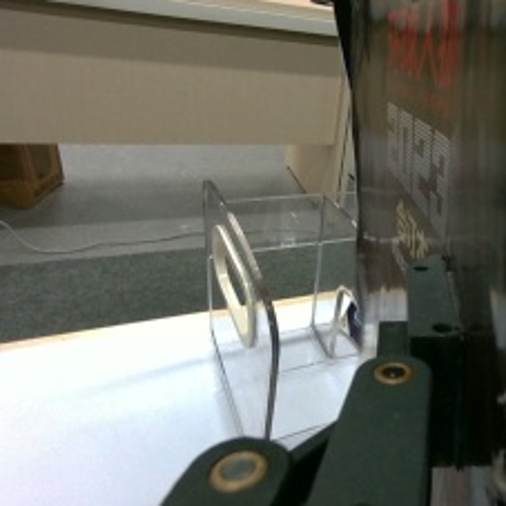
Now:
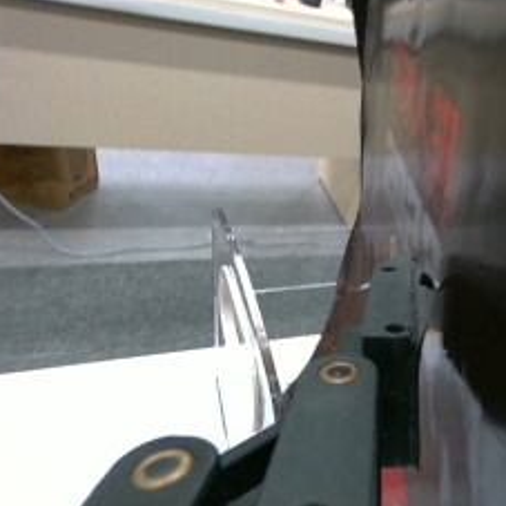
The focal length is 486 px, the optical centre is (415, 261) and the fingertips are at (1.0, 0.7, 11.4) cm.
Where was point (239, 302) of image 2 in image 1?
[237, 259]
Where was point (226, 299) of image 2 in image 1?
[222, 258]
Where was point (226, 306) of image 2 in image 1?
[223, 266]
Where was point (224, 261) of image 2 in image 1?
[216, 221]
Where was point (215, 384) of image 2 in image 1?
[213, 348]
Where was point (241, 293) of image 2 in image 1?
[239, 250]
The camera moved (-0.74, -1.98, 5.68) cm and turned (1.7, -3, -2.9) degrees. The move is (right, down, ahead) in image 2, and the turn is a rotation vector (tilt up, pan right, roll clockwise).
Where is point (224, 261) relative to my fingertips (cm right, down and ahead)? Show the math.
Match in image 1: (216, 221)
Lens distortion: small
With the camera's turn undone = (216, 221) rotated by (-1.7, 3, 2.9) degrees = (247, 227)
Shift in y = 227 - 261 = -34 px
Pixels from centre = 227 - 261 = -34 px
Depth = (focal length * move down - pixels from centre * move ahead) / shift = (486 * (-1.98) - (-34) * 5.68) / (-34) = (-962.28 - (-193.12)) / (-34) = -769.16 / (-34) = 22.6 cm
Right of the camera = (x - centre x) * depth / focal length = (224 - 415) * 22.6 / 486 = -8.9 cm
Down from the camera = (y - centre y) * depth / focal length = (261 - 261) * 22.6 / 486 = 0.0 cm
Offset = (right, down, depth) - fingertips = (-8.9, 0.0, 22.6) - (1.0, 0.7, 11.4) = (-9.9, -0.7, 11.2) cm
Between the fingers? no
